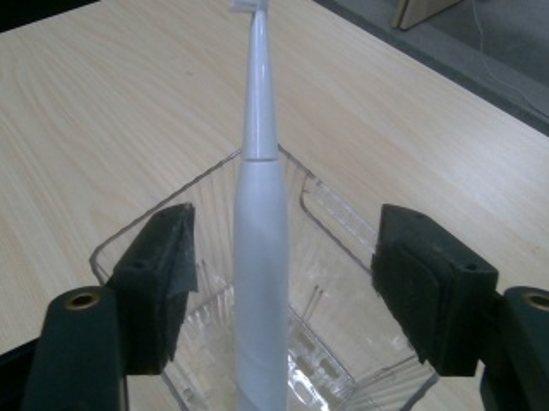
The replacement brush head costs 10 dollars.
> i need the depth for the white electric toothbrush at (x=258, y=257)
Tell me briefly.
Somewhere near 146 millimetres.
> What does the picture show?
A white electric toothbrush stands upright between two dark gripper fingers, with a clear ribbed container on a light wood-grain table.
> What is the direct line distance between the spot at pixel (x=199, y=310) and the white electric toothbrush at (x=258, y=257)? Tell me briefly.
It comes to 109 millimetres.
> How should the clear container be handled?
Hold it gently by its sides, since hard clear plastic can crack if squeezed or dropped.
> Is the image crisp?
No, it looks somewhat soft and grainy.
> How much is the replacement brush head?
It costs 10 dollars.
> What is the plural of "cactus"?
The plural can be either "cacti" or "cactuses".
